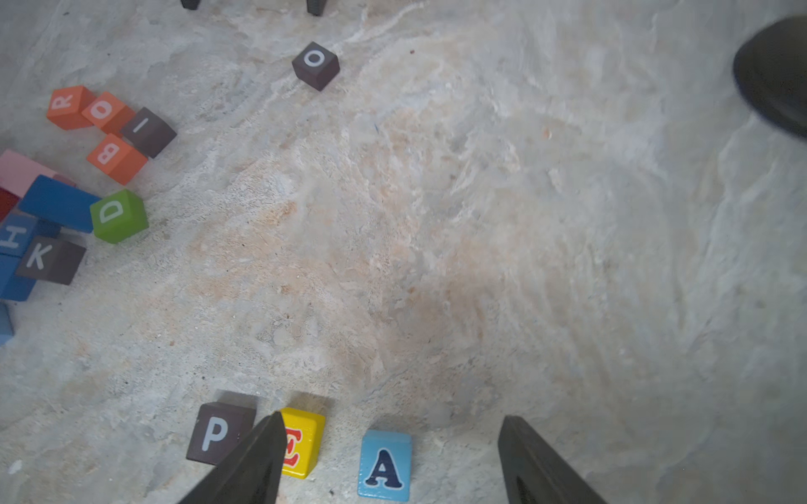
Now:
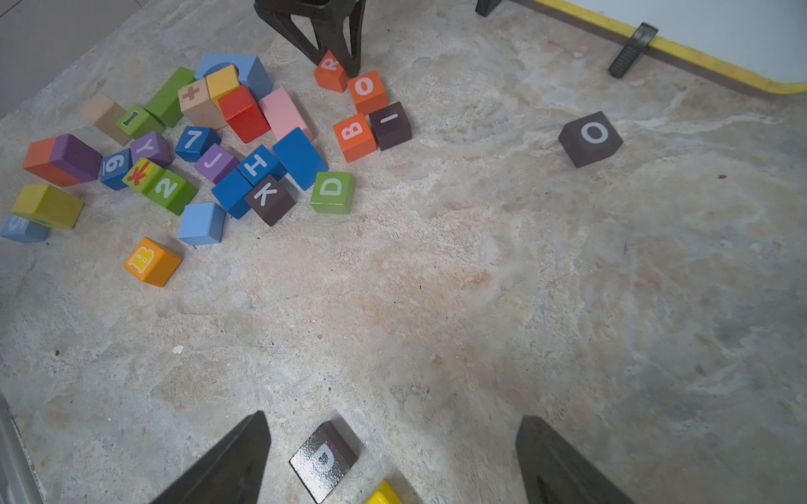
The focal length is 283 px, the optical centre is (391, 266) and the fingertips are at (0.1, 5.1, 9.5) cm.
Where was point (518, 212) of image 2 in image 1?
[293, 144]
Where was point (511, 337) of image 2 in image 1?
[330, 235]
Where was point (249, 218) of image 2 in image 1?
[38, 292]
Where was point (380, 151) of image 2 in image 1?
[152, 159]
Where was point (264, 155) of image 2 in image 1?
[18, 222]
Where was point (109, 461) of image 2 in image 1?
out of view
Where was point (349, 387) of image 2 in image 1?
[221, 363]
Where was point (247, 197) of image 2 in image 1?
[19, 270]
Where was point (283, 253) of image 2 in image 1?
[95, 299]
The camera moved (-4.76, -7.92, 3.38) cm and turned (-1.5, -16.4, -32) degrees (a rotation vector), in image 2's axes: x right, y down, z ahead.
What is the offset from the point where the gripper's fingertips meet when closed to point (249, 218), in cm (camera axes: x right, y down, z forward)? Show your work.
Same point in image 1: (38, 292)
Lens distortion: small, but non-square pixels can throw off triangulation
Depth ~ 26.0 cm
Right of the camera ~ -13.1 cm
Down from the camera ~ -4.1 cm
From the fingertips = (right, down, depth) - fingertips = (-13.1, -4.1, 26.0) - (0.1, 5.1, 9.5) = (-13.2, -9.2, 16.5) cm
Between the fingers? no
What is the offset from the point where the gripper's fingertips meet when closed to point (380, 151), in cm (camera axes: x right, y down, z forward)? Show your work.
Same point in image 1: (152, 159)
Lens distortion: small
Without the rotation = (152, 159) rotated by (1.5, 16.4, 32) degrees = (338, 89)
Parallax in y = 89 - 151 = -62 px
Pixels from centre = 89 - 266 = -177 px
Depth = (focal length * move down - pixels from centre * move ahead) / parallax = (283 * (-7.92) - (-177) * 3.38) / (-62) = (-2241.36 - (-598.26)) / (-62) = -1643.1 / (-62) = 26.5 cm
Right of the camera ~ -1.0 cm
Down from the camera ~ -10.1 cm
From the fingertips = (right, down, depth) - fingertips = (-1.0, -10.1, 26.5) - (0.1, 5.1, 9.5) = (-1.1, -15.2, 17.0) cm
Between the fingers? no
